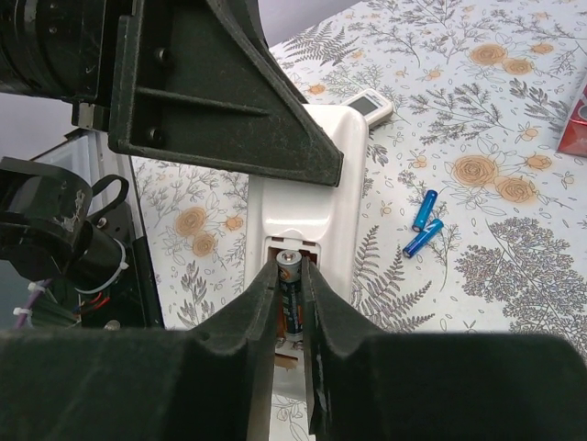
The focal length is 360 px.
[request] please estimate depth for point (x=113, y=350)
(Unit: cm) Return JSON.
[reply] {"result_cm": 3.4}
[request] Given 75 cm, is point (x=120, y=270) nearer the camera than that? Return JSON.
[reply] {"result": true}
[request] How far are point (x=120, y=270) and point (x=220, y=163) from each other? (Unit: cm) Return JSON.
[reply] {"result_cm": 30.1}
